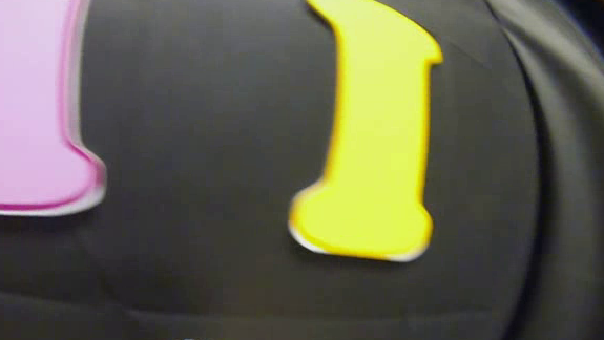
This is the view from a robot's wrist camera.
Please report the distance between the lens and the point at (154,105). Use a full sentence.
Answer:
The point at (154,105) sits 270 millimetres from the camera.
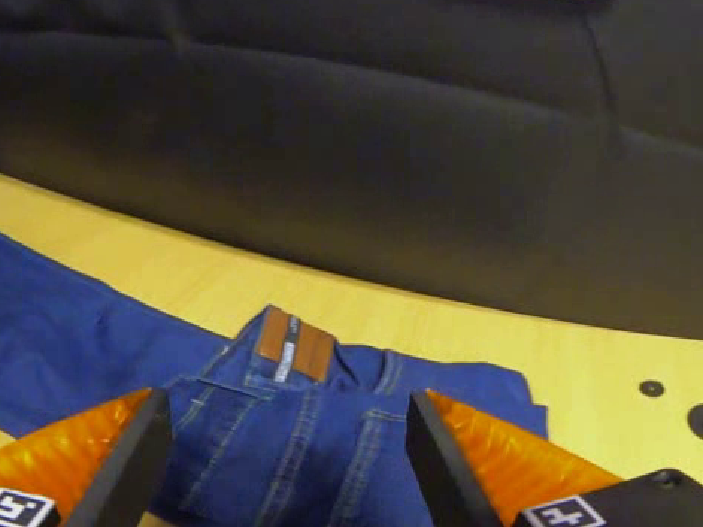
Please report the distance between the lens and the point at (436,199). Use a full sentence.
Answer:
The point at (436,199) sits 378 millimetres from the camera.
